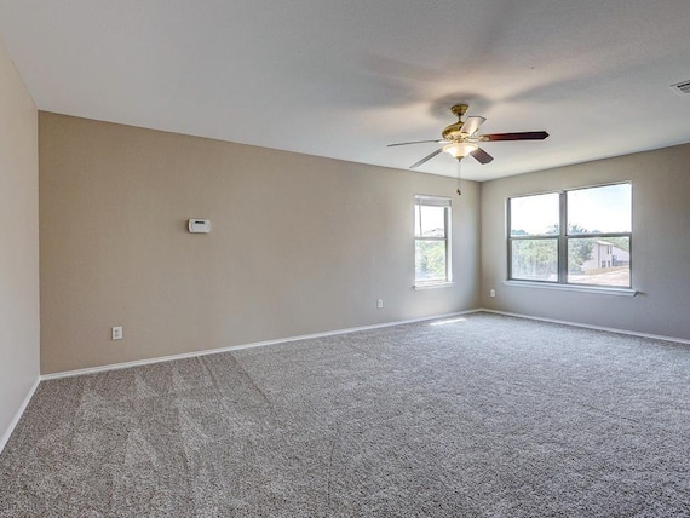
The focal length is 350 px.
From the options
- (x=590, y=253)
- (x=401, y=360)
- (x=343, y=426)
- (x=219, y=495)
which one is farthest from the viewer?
(x=590, y=253)

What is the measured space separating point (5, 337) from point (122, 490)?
4.29 ft

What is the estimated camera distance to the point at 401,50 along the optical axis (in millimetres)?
2258

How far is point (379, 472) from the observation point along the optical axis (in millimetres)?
1886

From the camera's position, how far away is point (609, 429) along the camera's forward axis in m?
2.39

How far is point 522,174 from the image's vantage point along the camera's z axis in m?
5.96

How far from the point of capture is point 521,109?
322 centimetres

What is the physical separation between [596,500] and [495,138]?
8.15 feet

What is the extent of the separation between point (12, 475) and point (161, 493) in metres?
0.85

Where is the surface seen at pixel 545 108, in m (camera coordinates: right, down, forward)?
(1.78, -1.34, 3.21)

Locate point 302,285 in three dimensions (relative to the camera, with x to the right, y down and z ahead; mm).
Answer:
(-564, 334, 4569)

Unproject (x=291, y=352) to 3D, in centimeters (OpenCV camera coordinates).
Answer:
(-61, 105, 398)

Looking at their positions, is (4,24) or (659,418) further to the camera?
(659,418)

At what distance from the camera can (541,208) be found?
5.80 meters

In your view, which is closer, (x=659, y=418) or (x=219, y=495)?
(x=219, y=495)

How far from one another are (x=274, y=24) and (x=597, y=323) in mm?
5550

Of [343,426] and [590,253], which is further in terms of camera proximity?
[590,253]

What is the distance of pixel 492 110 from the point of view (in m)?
3.24

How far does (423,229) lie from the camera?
5.91 meters

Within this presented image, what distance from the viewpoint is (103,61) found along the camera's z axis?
2298mm

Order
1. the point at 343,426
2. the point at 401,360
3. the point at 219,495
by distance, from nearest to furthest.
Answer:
1. the point at 219,495
2. the point at 343,426
3. the point at 401,360

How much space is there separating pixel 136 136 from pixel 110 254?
4.00ft

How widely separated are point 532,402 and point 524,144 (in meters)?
2.96
